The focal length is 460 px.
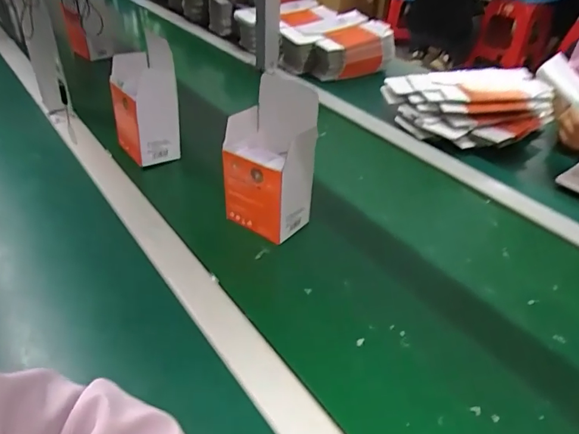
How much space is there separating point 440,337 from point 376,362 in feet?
0.23

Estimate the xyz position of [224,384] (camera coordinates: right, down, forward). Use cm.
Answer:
(-5.8, 14.8, 41.0)

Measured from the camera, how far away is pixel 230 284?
520 millimetres

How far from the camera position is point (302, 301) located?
493mm

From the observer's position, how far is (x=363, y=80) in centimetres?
101.1

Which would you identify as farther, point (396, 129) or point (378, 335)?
point (396, 129)

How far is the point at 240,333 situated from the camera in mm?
443

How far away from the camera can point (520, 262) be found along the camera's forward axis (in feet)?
1.78

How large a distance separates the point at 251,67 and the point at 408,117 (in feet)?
1.51

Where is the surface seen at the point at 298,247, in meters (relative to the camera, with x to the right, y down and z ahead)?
(0.010, 0.036, 0.546)

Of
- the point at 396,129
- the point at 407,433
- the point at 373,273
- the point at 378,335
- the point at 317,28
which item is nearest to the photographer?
the point at 407,433

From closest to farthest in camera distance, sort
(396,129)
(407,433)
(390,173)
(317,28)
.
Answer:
(407,433) < (390,173) < (396,129) < (317,28)

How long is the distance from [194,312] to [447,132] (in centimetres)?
52.1

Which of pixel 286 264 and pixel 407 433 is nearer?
pixel 407 433

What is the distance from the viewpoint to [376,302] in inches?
19.04

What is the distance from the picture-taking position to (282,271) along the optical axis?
52.0cm

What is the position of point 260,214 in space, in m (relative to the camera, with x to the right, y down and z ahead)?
(-0.035, -0.003, 0.559)

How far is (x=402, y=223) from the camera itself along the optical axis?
2.109 ft

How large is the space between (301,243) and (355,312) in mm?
113

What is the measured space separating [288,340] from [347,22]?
0.79 metres

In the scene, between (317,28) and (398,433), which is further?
(317,28)

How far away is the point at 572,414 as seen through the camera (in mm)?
395
